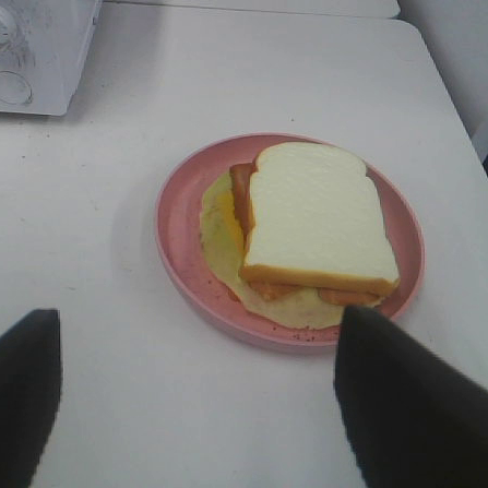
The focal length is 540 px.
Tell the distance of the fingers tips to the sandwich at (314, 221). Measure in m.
0.289

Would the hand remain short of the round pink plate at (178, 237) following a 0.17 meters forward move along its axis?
Yes

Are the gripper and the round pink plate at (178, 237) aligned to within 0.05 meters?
No

